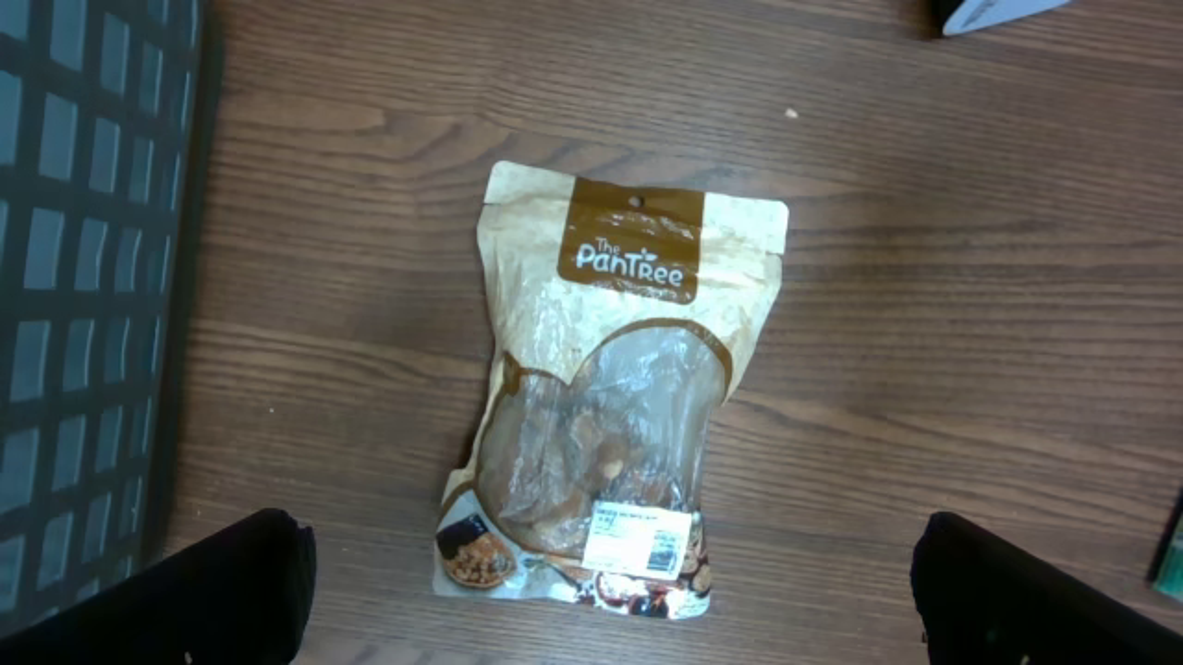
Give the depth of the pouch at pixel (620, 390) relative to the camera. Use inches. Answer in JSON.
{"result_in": 11.7}
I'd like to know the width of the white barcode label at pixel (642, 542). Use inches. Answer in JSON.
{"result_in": 1.4}
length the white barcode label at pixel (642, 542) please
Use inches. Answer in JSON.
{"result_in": 2.0}
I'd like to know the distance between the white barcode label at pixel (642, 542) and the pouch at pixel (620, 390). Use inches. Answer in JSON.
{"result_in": 3.0}
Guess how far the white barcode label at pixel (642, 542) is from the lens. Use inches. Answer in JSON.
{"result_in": 11.6}
